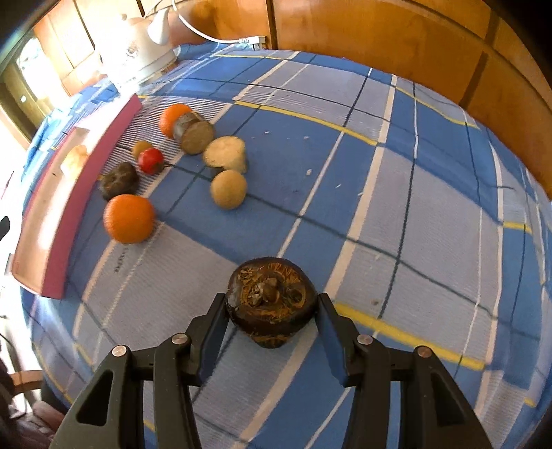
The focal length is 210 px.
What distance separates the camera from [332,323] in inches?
3.36

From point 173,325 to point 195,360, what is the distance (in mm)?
69

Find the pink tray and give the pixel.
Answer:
(74, 166)

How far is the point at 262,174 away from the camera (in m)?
0.163

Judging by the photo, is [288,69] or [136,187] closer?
[136,187]

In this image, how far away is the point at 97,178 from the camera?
0.178 meters

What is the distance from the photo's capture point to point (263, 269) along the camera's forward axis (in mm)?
106

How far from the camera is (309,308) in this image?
0.102 metres

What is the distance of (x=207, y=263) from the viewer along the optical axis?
13.8cm

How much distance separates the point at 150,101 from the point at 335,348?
0.368 meters

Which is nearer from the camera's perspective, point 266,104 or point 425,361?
point 425,361

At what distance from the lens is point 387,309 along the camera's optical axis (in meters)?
0.117

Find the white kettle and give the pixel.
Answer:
(138, 45)

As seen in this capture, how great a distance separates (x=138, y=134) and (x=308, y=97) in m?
0.210

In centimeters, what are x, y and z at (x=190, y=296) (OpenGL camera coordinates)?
(-5.4, -3.7, -13.0)

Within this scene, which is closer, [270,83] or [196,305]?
[196,305]

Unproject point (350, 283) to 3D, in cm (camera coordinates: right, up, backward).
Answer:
(5.0, -2.7, -12.7)

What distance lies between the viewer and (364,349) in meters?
0.067

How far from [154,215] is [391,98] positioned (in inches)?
11.90
